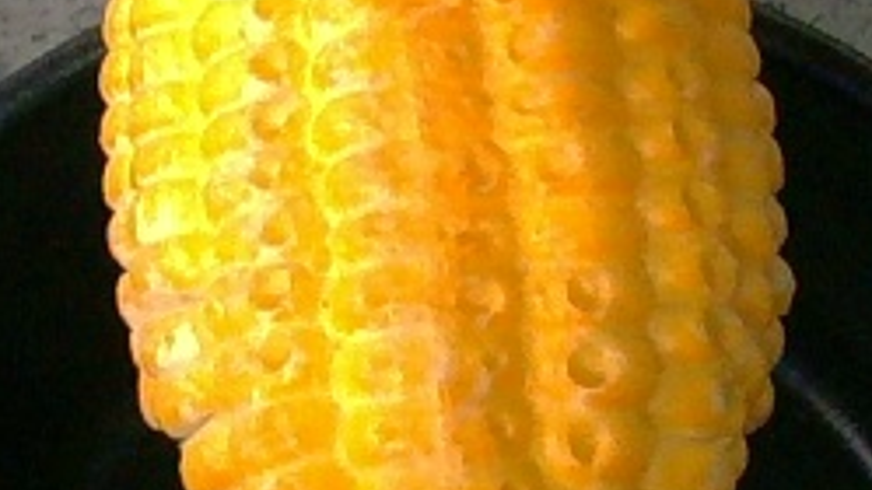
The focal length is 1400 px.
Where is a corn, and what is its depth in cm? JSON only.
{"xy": [443, 166], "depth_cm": 7.9}
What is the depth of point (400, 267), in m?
0.078
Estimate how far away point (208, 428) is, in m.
0.083
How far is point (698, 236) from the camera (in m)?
0.082
